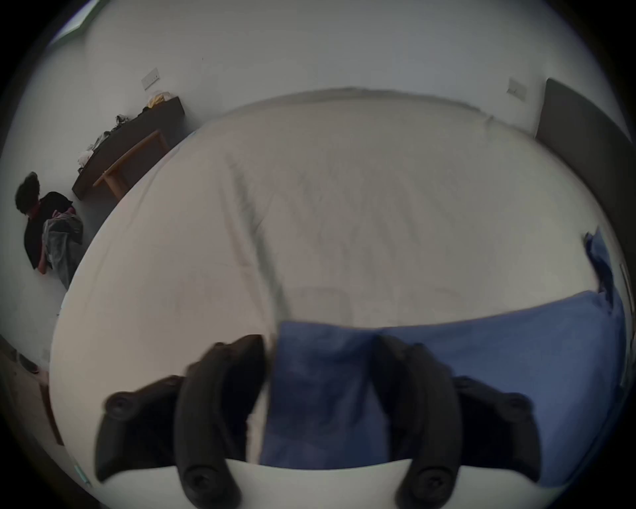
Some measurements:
Input: the depth at the surface at (290,256) (inches)?
Output: 5.5 inches
Input: Judging from the image, how far is the surface at (409,281) from the surface at (290,256) (inches)?
Output: 3.4 inches
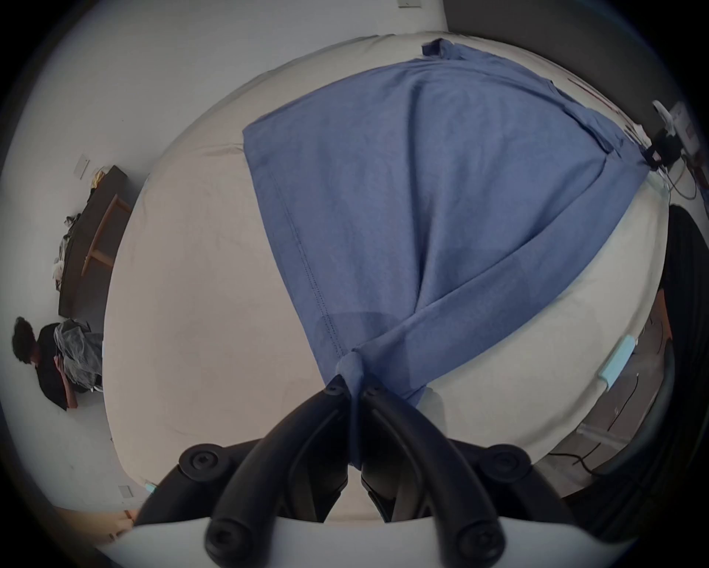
Input: the depth at the surface at (232,340) (inches)?
Output: 6.0 inches
Input: Judging from the image, how far is the surface at (453,298) from the surface at (252,170) (inches)?
Output: 10.6 inches
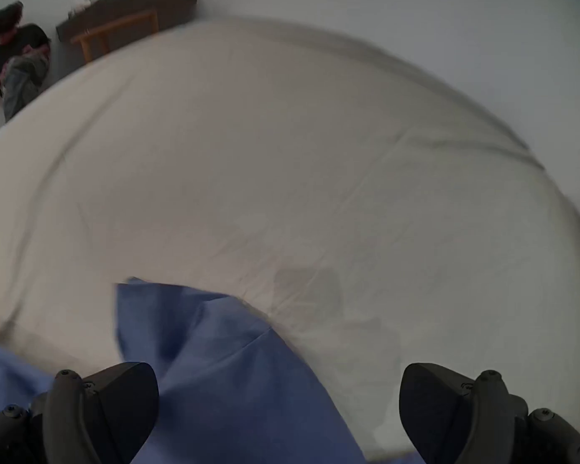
Input: the depth at the surface at (446,77) (inches)?
Output: 25.1 inches
Input: Judging from the image, how far is the surface at (232,125) from the surface at (199,217) (inches)?
Output: 6.2 inches
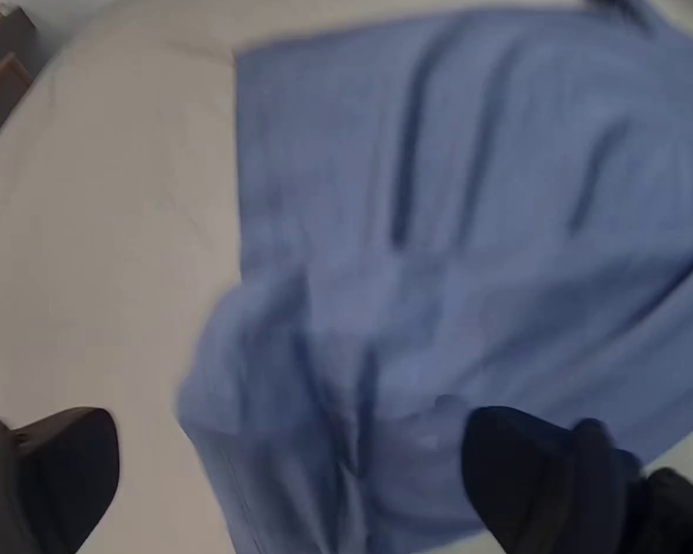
Input: the depth at the surface at (234,36) (inches)?
Output: 11.6 inches
Input: Judging from the image, how far is the surface at (300,231) from the surface at (64,78) (inches)?
Output: 26.6 inches
